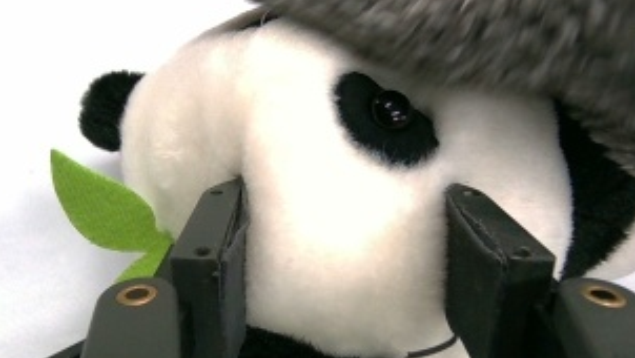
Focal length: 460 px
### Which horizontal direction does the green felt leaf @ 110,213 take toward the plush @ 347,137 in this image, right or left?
right

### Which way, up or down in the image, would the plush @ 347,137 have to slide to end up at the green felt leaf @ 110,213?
down

